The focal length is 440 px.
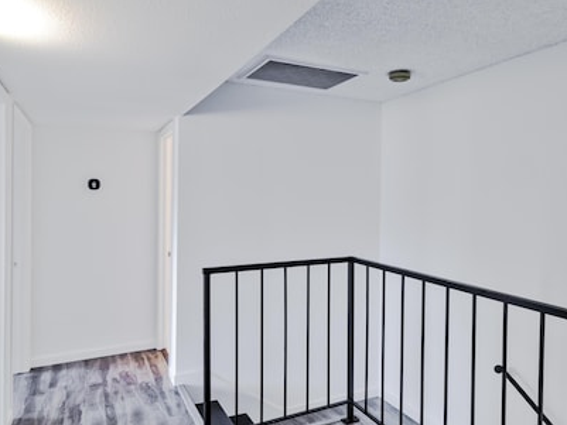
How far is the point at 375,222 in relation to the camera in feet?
13.2

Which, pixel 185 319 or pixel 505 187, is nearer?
pixel 505 187

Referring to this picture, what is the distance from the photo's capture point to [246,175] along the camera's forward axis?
3.52 meters

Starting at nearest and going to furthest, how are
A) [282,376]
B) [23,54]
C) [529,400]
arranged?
[23,54], [529,400], [282,376]

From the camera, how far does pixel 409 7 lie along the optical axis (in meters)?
2.06

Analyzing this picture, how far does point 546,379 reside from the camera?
8.40 ft

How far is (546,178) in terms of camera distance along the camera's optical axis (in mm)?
2560

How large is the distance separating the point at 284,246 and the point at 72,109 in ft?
6.24

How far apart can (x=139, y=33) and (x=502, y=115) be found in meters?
2.30

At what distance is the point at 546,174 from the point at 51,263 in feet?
12.5

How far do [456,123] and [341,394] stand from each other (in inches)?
98.4

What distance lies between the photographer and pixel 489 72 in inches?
115

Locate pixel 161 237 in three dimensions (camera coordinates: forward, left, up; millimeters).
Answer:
(4071, 1134, -236)

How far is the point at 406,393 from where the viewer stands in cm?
373

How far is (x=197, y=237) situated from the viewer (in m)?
3.35

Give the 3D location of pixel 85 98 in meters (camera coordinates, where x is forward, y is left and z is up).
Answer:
(2.72, 1.24, 0.72)

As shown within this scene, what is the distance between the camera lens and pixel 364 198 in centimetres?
396

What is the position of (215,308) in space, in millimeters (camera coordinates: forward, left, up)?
(3434, 533, -755)

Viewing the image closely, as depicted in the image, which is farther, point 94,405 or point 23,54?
point 94,405

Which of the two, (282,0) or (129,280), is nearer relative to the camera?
(282,0)

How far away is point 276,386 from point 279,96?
2.43m

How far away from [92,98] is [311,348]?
102 inches

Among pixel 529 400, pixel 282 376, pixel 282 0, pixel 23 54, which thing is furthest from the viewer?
pixel 282 376
